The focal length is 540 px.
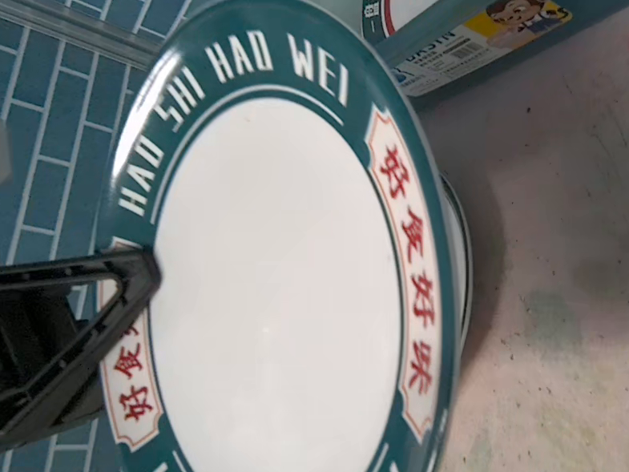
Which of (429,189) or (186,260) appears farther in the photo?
(186,260)

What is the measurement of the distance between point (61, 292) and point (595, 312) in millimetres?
226

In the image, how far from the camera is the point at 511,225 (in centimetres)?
28.7

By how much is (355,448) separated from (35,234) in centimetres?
74.4

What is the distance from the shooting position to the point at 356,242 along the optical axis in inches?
6.04

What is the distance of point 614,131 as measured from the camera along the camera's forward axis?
237 millimetres

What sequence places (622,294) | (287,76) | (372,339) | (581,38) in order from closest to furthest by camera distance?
(372,339), (287,76), (622,294), (581,38)

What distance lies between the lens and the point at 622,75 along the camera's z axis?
0.785 ft

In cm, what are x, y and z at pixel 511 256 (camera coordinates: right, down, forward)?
(11.0, 1.1, 28.3)

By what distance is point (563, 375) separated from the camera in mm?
238

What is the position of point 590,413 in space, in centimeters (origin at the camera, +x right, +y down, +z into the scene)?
(12.3, 7.5, 22.1)

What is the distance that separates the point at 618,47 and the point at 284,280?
199 mm

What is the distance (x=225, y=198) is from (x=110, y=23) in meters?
0.760

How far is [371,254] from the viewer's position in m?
0.148

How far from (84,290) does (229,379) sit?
0.090 meters

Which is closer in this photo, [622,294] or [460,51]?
[622,294]

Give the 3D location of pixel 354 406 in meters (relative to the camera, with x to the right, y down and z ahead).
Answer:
(0.013, 0.045, 0.155)

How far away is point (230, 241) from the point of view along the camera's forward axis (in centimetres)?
20.7

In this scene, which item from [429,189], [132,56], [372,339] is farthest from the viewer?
[132,56]

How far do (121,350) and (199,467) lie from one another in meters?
0.060

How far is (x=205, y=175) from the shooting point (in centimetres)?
21.4

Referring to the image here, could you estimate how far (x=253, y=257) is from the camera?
0.197 metres
